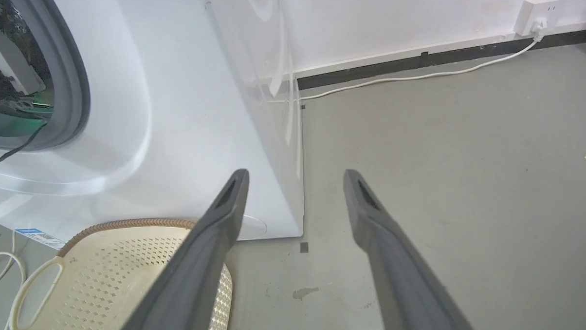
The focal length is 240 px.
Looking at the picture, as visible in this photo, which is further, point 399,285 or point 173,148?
point 173,148

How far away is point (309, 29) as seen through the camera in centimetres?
66.7

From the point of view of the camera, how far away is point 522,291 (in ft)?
1.162

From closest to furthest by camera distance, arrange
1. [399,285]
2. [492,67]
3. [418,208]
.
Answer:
[399,285] < [418,208] < [492,67]

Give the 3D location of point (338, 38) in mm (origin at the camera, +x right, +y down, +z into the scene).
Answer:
(130, -367, 685)

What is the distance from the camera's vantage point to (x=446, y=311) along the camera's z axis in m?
0.057

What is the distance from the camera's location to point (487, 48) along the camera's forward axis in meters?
0.685

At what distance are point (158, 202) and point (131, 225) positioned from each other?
102mm

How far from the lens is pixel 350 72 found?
76.0cm

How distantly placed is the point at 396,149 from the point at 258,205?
1.262 feet

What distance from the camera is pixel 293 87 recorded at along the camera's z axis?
0.620m

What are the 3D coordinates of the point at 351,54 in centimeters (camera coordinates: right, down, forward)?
(17.6, -33.5, 72.3)

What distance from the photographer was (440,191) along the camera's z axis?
19.24 inches

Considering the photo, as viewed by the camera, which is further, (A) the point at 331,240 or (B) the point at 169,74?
(A) the point at 331,240

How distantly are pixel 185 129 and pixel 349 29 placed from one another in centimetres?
60.5

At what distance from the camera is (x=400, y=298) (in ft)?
0.200

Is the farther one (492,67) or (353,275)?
(492,67)

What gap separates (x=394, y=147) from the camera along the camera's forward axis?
583 mm

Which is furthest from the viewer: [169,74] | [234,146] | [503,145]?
[503,145]

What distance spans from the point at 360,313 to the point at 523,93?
2.226 feet

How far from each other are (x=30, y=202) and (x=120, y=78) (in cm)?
34.5

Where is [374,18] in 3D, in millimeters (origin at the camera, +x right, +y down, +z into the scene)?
(220, -399, 643)

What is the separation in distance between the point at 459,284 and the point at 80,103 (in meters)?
0.578
